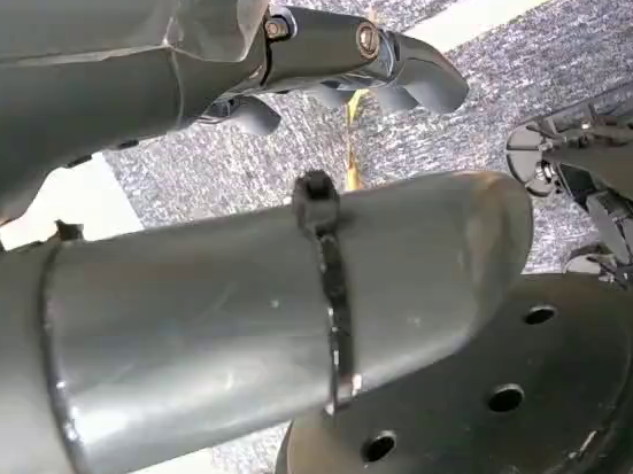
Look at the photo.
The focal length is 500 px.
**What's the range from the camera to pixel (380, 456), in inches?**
4 in.

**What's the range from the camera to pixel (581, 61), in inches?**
18 in.

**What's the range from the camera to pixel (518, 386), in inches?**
4 in.

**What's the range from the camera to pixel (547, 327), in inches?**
5 in.

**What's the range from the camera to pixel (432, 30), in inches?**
21 in.

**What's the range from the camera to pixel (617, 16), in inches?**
17 in.

